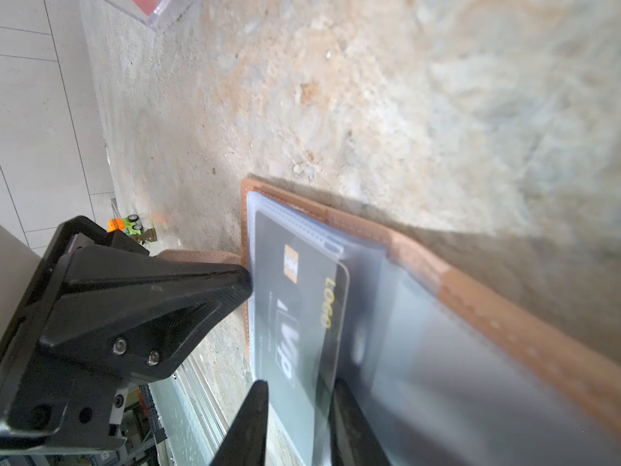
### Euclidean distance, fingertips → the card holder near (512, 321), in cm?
6.7 cm

